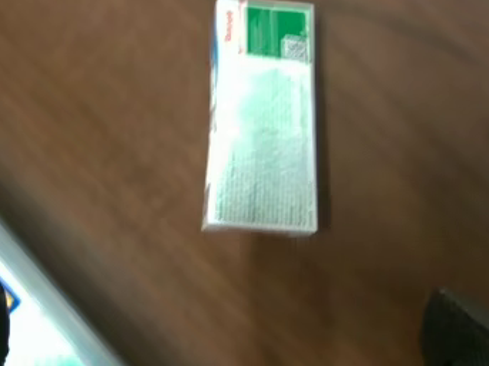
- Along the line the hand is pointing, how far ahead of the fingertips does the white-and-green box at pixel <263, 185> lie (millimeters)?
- 117 mm
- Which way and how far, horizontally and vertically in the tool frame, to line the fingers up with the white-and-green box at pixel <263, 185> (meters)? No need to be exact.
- 0.02 m to the right, then 0.03 m down
